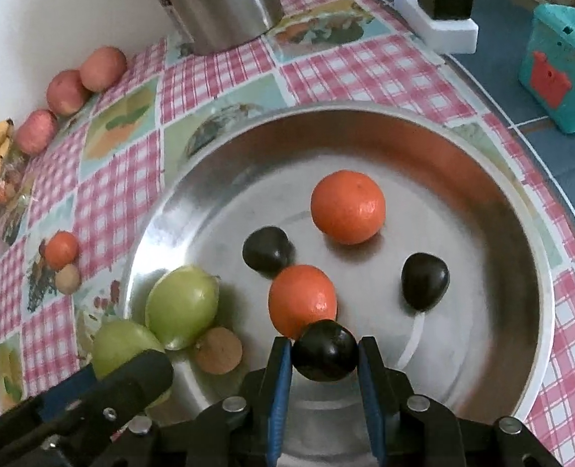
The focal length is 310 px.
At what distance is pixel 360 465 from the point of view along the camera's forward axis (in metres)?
0.12

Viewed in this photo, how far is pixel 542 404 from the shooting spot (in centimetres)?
10.2

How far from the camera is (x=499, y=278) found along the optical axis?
0.13 meters

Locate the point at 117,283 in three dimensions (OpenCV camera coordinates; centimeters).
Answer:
(-13.6, 3.5, 21.6)

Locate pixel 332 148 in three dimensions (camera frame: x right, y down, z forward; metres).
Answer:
(0.028, -0.055, 0.190)

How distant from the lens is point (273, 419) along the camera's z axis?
7.3 centimetres

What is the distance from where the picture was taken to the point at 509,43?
0.21m

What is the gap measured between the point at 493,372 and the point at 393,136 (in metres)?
0.14

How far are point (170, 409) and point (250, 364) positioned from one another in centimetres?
5.5

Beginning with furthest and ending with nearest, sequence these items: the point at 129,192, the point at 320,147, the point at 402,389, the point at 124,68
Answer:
the point at 124,68 → the point at 129,192 → the point at 320,147 → the point at 402,389

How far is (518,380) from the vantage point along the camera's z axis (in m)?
0.10

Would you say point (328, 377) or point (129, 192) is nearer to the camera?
point (328, 377)

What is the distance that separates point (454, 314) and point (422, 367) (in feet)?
0.11

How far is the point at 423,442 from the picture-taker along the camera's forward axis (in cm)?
5.7

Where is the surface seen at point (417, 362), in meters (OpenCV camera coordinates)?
(0.066, 0.065, 0.137)

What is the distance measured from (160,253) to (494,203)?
7.75 inches

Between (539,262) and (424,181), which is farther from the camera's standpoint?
(424,181)

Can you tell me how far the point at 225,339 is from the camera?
160 mm

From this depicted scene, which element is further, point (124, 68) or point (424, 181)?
point (124, 68)

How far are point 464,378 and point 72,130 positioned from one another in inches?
20.60

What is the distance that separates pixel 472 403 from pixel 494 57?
283mm

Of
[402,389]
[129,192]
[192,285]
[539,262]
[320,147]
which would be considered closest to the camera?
[402,389]

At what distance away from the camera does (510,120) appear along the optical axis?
175 millimetres
